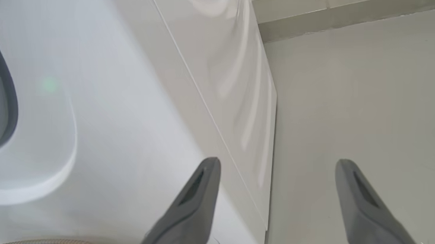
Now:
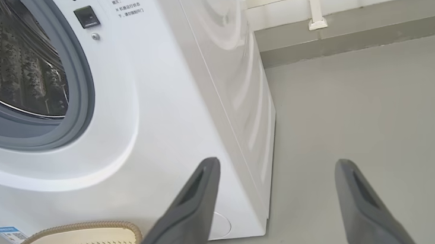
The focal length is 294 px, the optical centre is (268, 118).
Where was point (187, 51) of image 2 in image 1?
[134, 12]
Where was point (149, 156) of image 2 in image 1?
[100, 166]
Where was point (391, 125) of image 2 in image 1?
[416, 113]
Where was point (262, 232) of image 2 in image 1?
out of view
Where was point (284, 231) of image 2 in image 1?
out of view
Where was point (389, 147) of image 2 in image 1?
[414, 140]
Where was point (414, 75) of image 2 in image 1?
out of view
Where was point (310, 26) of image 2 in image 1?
out of view
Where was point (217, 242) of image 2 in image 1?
out of view
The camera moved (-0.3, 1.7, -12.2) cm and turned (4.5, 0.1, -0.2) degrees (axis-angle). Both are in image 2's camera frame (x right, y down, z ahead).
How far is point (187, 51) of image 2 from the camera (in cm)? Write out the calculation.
Same point in image 1: (134, 12)
Lens distortion: small
Corrected for the turn = (134, 12) rotated by (-4.5, -0.1, 0.2) degrees = (137, 37)
Shift in x = 137 - 187 = -50 px
Pixels from centre = 137 - 268 = -131 px
Depth = (focal length * move right - pixels from centre * move ahead) / shift = (294 * (-0.3) - (-131) * (-12.2)) / (-50) = (-88.2 - 1598.2) / (-50) = -1686.4 / (-50) = 33.7 cm
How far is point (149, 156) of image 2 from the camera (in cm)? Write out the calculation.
Same point in image 1: (100, 166)
Lens distortion: small
Corrected for the turn = (100, 166) rotated by (-4.5, -0.1, 0.2) degrees = (96, 190)
Shift in x = 96 - 149 = -53 px
Pixels from centre = 96 - 268 = -172 px
Depth = (focal length * move right - pixels from centre * move ahead) / shift = (294 * (-0.3) - (-172) * (-12.2)) / (-53) = (-88.2 - 2098.4) / (-53) = -2186.6 / (-53) = 41.3 cm
